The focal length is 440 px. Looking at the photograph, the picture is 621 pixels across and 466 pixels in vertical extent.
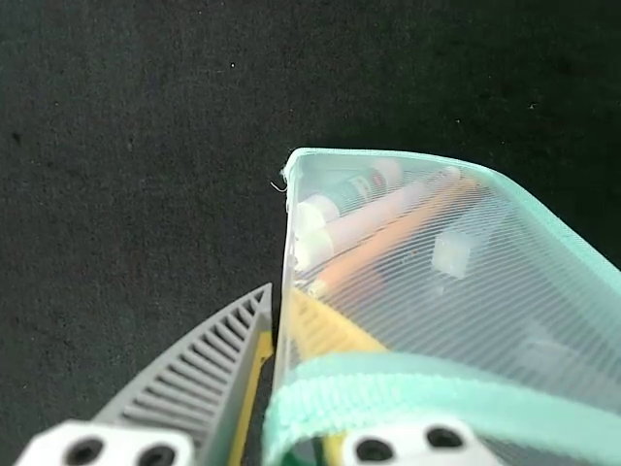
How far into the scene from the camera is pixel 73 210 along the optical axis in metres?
0.249

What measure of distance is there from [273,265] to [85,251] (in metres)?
0.108

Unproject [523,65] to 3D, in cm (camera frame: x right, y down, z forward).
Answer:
(11.4, -8.2, 22.6)

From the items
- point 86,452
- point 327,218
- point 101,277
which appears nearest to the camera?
point 86,452

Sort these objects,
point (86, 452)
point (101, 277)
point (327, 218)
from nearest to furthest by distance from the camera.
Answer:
1. point (86, 452)
2. point (327, 218)
3. point (101, 277)

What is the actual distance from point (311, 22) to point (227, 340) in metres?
0.177

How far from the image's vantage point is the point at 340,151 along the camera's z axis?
0.714ft

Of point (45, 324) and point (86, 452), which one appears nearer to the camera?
point (86, 452)

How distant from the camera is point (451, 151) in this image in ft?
0.775

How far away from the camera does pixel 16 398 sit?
27.9cm

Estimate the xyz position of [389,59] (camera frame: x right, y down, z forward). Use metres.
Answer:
(0.046, -0.086, 0.227)

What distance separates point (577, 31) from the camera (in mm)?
222

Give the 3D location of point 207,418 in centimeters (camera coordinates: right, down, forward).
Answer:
(-1.8, 3.6, 8.3)

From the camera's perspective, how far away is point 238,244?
0.825 feet

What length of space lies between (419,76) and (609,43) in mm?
97

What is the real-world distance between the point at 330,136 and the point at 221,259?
9.3 centimetres

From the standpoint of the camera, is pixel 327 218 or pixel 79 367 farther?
pixel 79 367

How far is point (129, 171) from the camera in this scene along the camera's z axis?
0.243 metres

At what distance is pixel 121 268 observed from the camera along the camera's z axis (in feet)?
0.841

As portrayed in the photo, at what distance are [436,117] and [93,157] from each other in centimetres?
18.5

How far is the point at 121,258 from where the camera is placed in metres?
0.255

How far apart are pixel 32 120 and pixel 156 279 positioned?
10.8 centimetres
